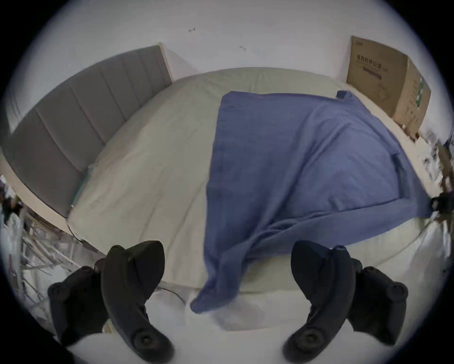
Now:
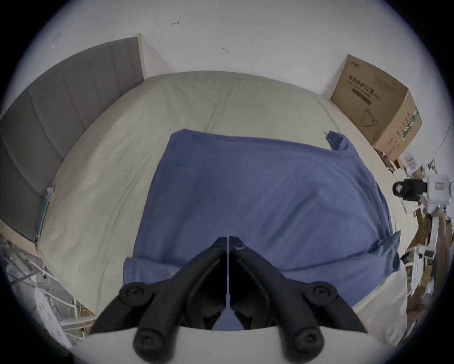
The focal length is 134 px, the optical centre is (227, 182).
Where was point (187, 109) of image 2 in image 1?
[225, 92]
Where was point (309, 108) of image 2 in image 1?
[327, 87]
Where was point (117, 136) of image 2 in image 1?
[164, 115]
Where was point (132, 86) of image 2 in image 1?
[163, 87]
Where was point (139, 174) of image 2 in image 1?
[195, 131]
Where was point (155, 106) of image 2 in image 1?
[194, 94]
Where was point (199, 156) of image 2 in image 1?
[246, 116]
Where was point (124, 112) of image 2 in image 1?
[164, 102]
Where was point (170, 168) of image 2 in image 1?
[224, 124]
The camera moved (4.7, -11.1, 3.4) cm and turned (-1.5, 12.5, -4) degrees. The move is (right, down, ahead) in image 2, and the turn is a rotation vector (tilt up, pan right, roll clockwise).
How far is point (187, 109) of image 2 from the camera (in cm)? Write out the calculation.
In image 1: (225, 92)
Lens distortion: too large to triangulate
Depth ≈ 36.1 cm
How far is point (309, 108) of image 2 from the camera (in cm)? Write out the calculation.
In image 1: (327, 87)
Lens distortion: too large to triangulate
Depth ≈ 48.9 cm
